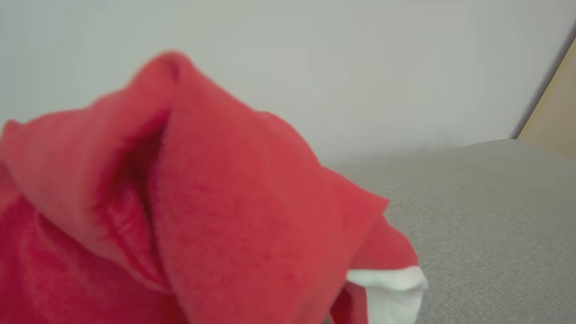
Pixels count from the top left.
Let me know the depth of the spot at 429,297. The scene depth at the spot at 429,297 is 222 mm.
Which one is deeper in the image, the spot at 477,112 or the spot at 79,89? Of the two, the spot at 79,89 and the spot at 477,112, the farther is the spot at 477,112.
Distance from camera: which is greater, the spot at 175,24 or the spot at 553,267? Between the spot at 553,267 and the spot at 175,24, the one that lies farther from the camera is the spot at 175,24.
For this image, is the camera closer to the spot at 56,85 or not, when compared with the spot at 525,86? Write 1 for yes and 0 for no. 1
